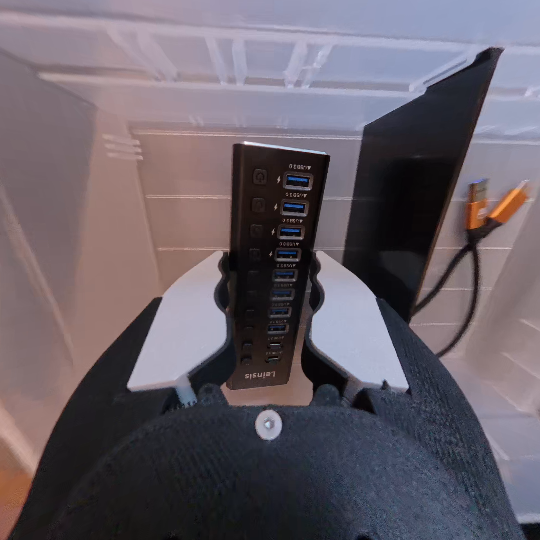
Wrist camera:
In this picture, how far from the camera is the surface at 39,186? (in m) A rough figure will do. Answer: It's about 0.09 m away.
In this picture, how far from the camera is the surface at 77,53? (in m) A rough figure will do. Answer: It's about 0.07 m away.
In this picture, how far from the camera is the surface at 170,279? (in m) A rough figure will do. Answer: It's about 0.17 m away.
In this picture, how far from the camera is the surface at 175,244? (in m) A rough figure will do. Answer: It's about 0.16 m away.
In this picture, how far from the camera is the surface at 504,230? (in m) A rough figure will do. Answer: It's about 0.17 m away.
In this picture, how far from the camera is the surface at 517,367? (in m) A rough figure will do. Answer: It's about 0.17 m away.
